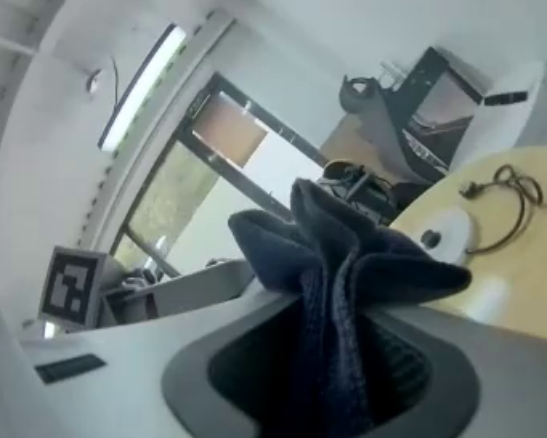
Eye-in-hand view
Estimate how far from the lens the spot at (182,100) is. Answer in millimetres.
2553 millimetres
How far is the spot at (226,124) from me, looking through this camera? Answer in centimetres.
278.5 centimetres
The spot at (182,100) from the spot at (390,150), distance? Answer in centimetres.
246.5 centimetres
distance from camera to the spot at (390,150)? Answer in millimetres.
1036 millimetres
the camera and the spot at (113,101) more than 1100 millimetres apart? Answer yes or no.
yes
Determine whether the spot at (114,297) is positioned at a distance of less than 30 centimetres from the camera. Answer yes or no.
yes
